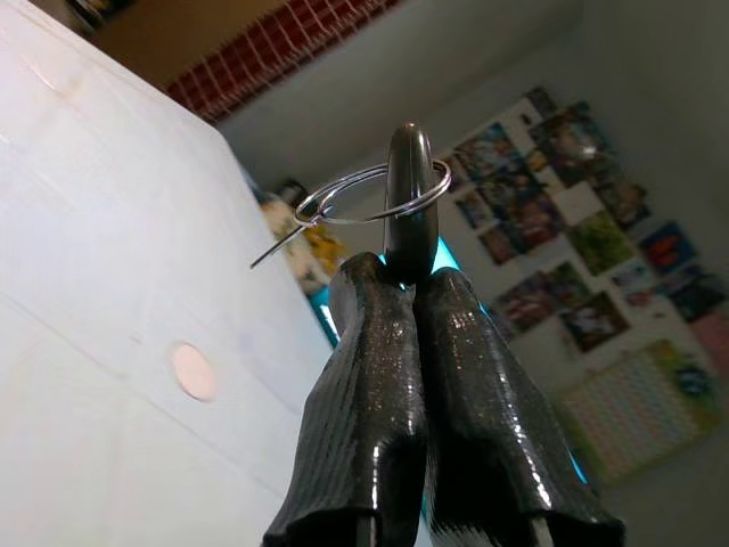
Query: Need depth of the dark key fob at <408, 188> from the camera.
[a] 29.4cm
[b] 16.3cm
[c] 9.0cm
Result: [c] 9.0cm
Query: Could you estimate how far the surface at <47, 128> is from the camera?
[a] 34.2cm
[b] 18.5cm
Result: [a] 34.2cm
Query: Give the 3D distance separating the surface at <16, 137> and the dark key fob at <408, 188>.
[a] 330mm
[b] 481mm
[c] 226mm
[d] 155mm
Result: [a] 330mm
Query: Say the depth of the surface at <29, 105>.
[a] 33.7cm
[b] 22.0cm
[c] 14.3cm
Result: [a] 33.7cm
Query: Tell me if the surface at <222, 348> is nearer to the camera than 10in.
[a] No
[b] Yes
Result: [a] No
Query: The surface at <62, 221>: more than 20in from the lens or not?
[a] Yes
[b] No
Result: [b] No
